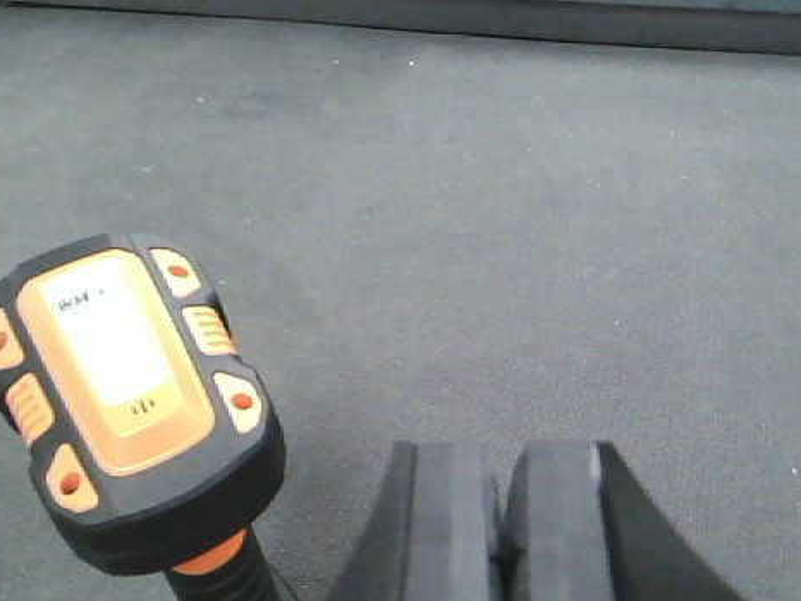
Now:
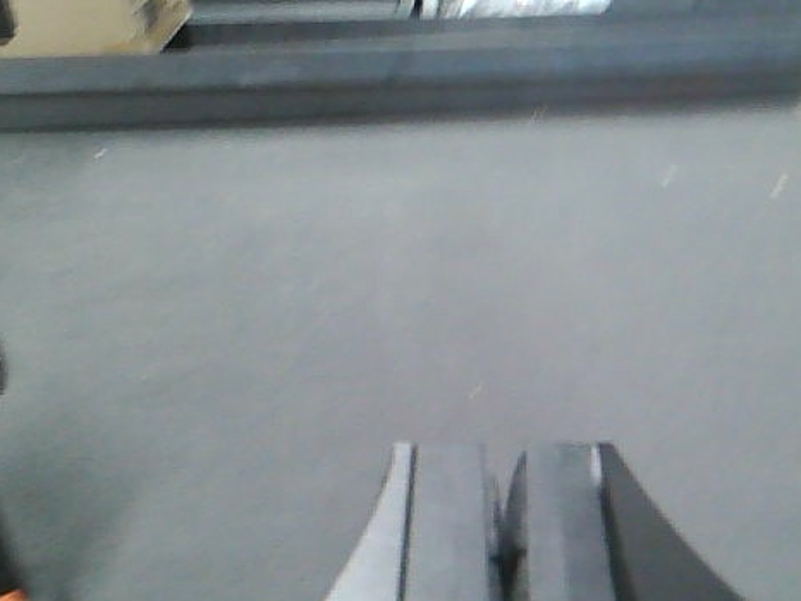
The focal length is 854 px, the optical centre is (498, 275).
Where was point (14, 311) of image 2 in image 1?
[316, 250]
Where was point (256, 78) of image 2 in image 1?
out of view
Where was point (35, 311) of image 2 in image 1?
[334, 253]
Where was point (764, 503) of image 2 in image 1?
out of view
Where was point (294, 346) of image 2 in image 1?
[587, 351]
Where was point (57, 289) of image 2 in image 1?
[357, 229]
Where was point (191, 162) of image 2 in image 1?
[499, 85]
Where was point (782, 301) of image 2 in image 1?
out of view
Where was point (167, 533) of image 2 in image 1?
hidden
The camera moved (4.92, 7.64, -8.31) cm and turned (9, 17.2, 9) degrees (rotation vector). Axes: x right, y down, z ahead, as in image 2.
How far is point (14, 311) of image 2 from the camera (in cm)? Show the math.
In image 1: (316, 250)
Lens distortion: small
With the camera's turn undone = (316, 250) rotated by (-9, -17.2, -9) degrees = (26, 445)
Shift in y = 445 - 311 = 134 px
Pixels from centre = 445 - 275 = 170 px
Depth = (focal length * move down - pixels from centre * move ahead) / shift = (854 * 7.64 - 170 * (-8.31)) / 134 = (6524.56 - (-1412.7)) / 134 = 7937.26 / 134 = 59.2 cm
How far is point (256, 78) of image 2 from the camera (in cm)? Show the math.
In image 1: out of view, so can't triangulate
Estimated depth ~ 85.7 cm
